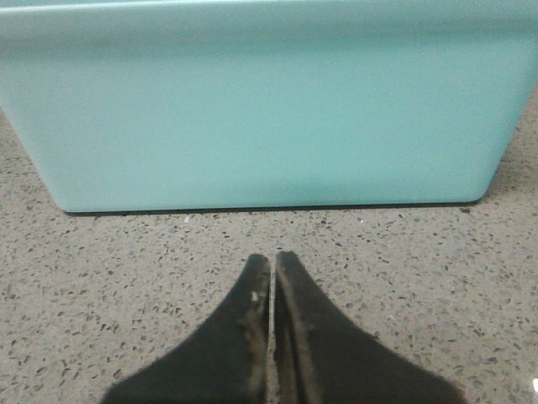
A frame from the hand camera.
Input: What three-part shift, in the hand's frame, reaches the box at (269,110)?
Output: Go 0.1 centimeters right, 3.9 centimeters up and 8.2 centimeters forward.
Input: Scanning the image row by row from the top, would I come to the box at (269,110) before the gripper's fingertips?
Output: Yes.
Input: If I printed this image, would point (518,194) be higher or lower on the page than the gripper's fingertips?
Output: In the image, point (518,194) appears higher than the gripper's fingertips.
